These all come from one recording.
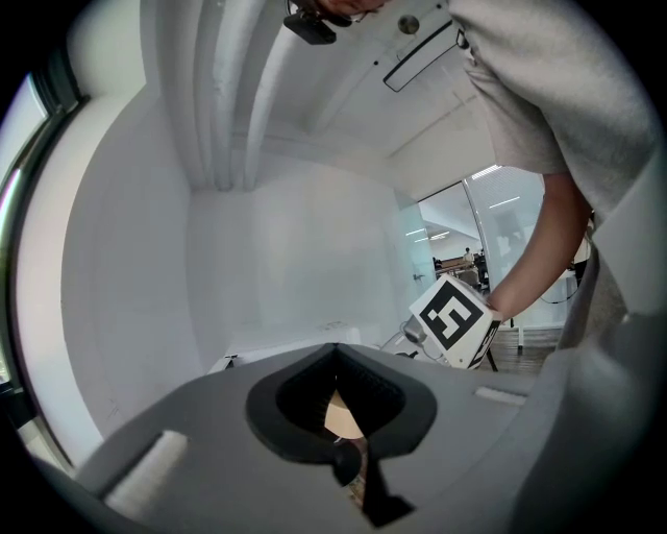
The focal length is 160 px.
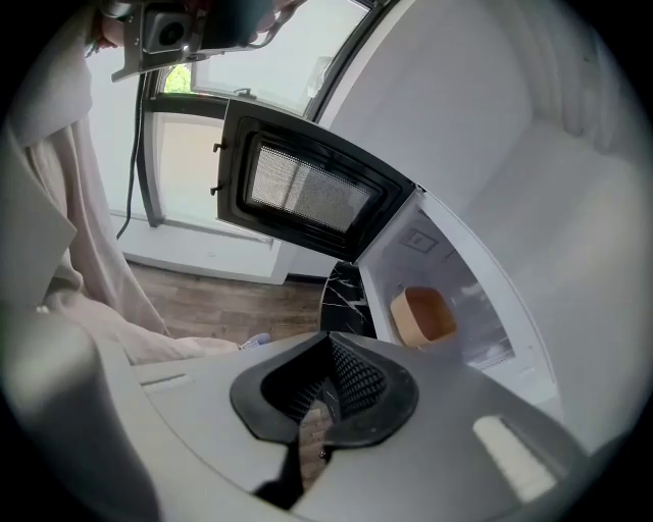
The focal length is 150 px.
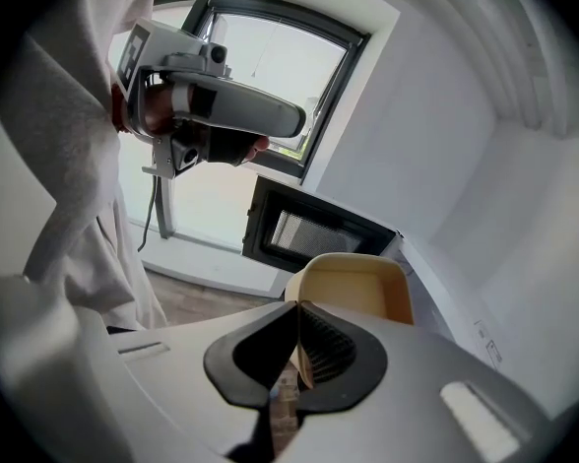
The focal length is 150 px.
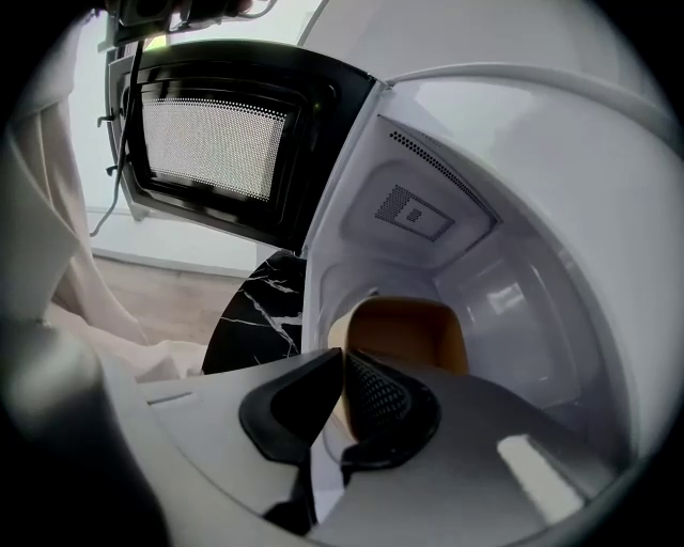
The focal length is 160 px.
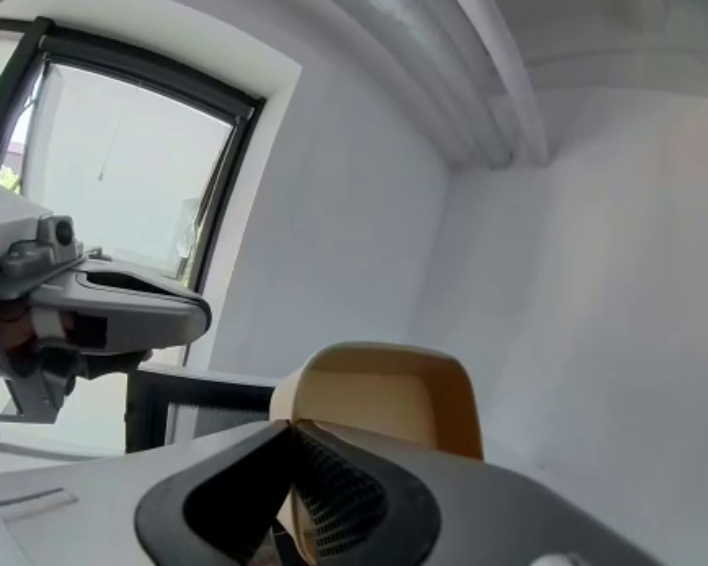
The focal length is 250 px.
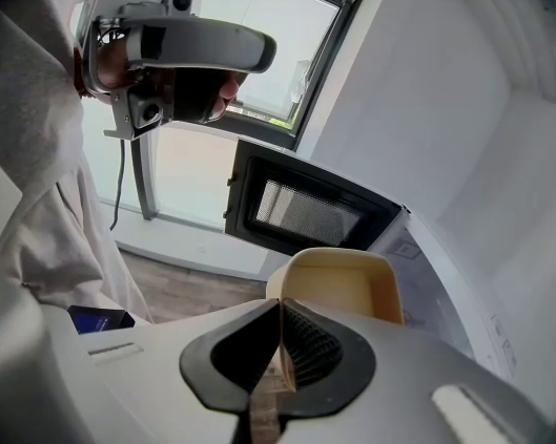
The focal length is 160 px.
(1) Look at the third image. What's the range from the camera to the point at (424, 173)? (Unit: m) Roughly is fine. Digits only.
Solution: 0.50
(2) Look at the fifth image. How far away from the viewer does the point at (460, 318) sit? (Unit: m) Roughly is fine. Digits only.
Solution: 1.02
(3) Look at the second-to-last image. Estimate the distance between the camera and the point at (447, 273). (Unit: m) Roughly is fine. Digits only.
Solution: 1.10
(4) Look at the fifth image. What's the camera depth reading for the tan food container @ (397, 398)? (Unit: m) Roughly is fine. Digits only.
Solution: 0.16
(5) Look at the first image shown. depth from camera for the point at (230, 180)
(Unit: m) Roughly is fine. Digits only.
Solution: 0.93
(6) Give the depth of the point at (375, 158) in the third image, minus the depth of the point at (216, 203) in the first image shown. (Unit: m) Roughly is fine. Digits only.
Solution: -0.41
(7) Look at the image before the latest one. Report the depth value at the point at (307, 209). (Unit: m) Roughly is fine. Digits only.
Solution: 0.72
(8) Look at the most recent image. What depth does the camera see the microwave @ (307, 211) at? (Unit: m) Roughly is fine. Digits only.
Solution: 0.32
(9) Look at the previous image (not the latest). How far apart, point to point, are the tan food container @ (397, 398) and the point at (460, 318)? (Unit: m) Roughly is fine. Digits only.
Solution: 0.96
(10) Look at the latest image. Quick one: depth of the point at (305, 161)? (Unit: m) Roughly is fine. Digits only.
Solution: 0.25
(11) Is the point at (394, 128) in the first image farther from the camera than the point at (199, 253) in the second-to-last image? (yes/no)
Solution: yes
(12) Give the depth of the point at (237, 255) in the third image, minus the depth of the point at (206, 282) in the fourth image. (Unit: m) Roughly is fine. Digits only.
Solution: 0.42
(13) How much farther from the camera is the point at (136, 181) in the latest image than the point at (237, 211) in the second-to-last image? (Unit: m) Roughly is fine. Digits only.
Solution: 0.11
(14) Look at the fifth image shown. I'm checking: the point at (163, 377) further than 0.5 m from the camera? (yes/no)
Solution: no
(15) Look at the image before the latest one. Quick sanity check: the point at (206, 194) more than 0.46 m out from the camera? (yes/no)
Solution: yes
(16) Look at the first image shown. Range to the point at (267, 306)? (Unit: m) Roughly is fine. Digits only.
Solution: 1.01
